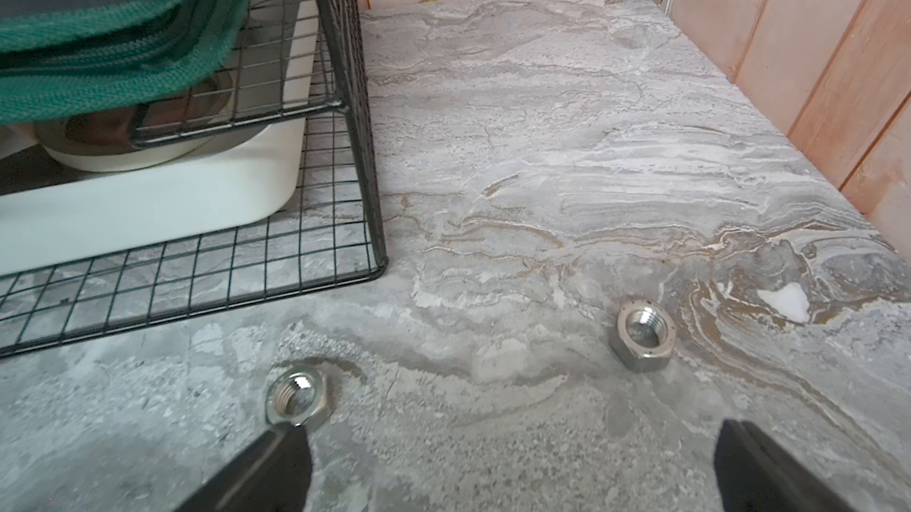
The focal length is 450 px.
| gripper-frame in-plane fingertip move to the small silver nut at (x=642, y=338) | Right by 5.2 cm, then down by 4.9 cm |
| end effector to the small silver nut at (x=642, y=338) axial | 8.2 cm |
